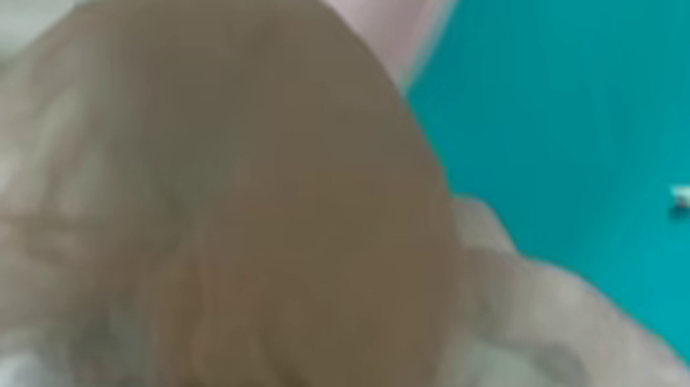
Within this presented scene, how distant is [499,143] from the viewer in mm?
191

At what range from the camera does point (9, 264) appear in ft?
0.348

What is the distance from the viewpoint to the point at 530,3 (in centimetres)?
18.4

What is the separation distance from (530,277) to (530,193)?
0.072 metres

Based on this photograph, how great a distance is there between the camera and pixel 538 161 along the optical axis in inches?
7.57

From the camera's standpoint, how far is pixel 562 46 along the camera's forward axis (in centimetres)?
18.7

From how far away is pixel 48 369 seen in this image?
0.107m

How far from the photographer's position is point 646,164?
0.194 meters

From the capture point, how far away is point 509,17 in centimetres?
18.5

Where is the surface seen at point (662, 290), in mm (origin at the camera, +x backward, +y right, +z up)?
(-201, 70, -21)

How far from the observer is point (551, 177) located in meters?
0.193

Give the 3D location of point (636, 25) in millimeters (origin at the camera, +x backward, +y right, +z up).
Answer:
(-187, 61, 36)

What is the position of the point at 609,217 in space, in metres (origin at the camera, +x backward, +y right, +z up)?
(-0.196, 0.057, -0.005)
